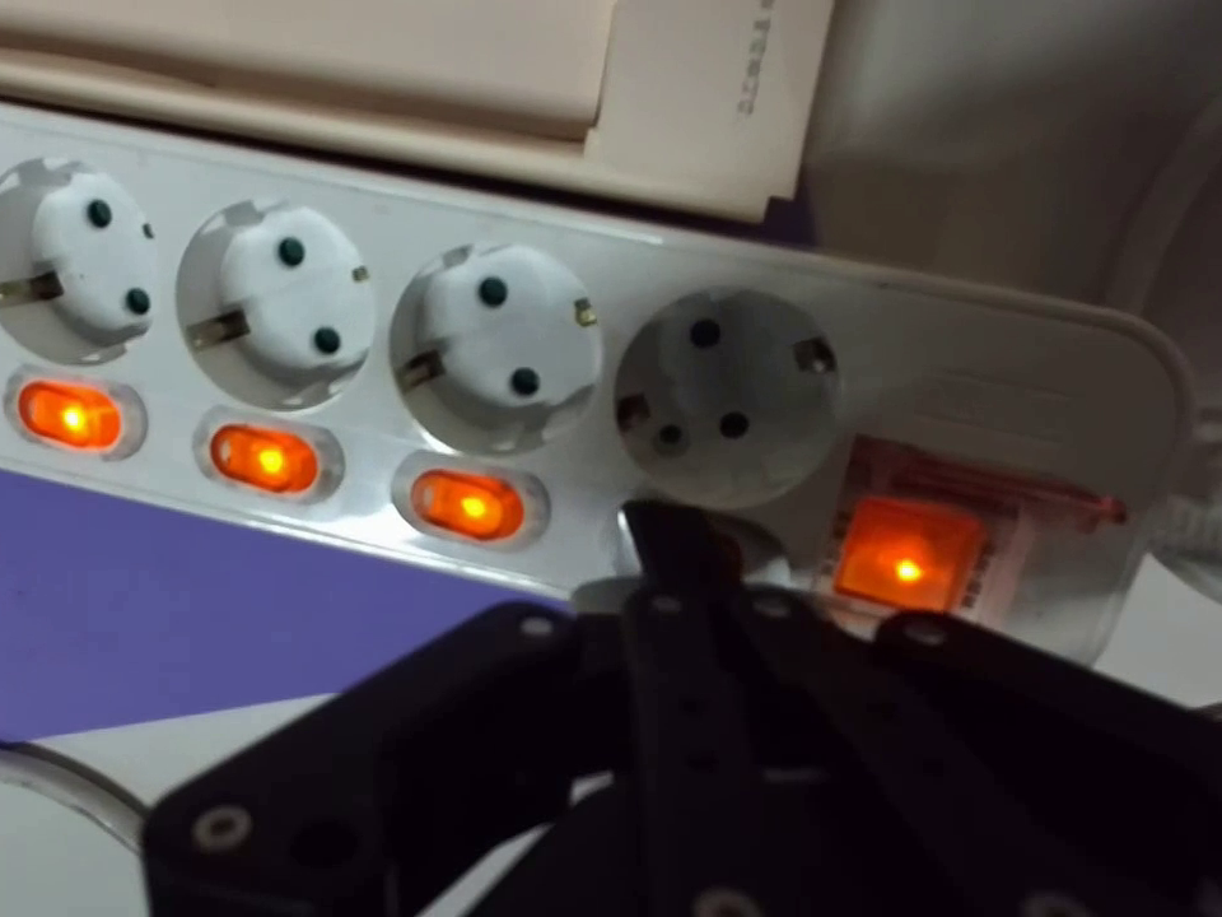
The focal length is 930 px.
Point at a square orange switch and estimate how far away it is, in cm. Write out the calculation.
Pixel: (917, 539)
Edges: (846, 537), (973, 569)
Apparent span = sqrt((973 - 846)^2 + (569 - 537)^2) = 131 px
Physical span ≈ 2.3 cm
Depth = focal length * physical span / apparent span = 930 * 2.3 / 131 = 16.3 cm
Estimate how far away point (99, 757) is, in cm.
26.3
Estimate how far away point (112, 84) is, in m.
0.179
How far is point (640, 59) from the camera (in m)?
0.162
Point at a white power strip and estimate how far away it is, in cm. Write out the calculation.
Pixel: (390, 316)
Edges: (374, 552), (443, 188)
Apparent span = sqrt((443 - 374)^2 + (552 - 188)^2) = 370 px
Physical span ≈ 7.2 cm
Depth = focal length * physical span / apparent span = 930 * 7.2 / 370 = 18.1 cm
